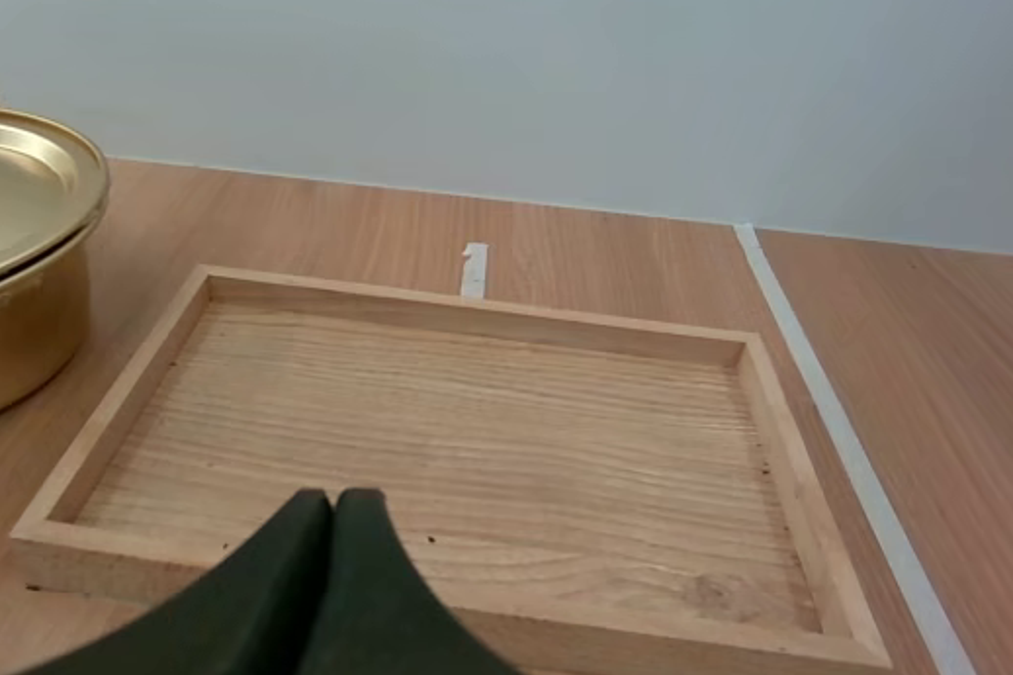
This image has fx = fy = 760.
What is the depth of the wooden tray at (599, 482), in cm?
26.1
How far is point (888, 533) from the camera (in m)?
0.281
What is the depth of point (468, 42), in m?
0.428
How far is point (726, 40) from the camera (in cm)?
41.1
